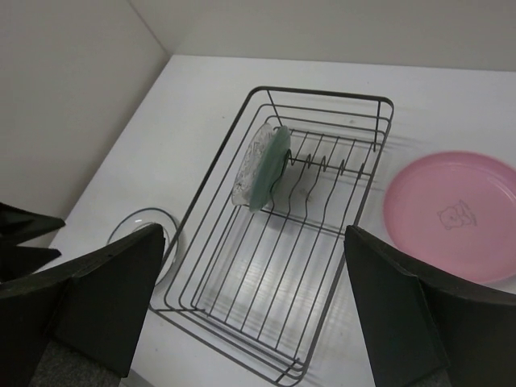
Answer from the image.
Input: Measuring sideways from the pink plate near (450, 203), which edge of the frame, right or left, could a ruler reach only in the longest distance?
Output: left
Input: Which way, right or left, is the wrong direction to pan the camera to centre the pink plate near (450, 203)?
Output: left
